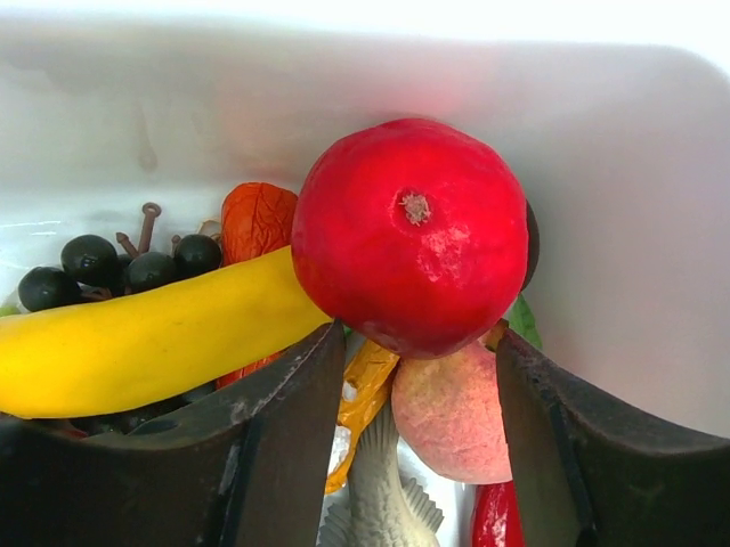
Are the gripper fingertips closer than 7.1 cm to the white bin at (649,105)? Return JSON.
Answer:
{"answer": false}
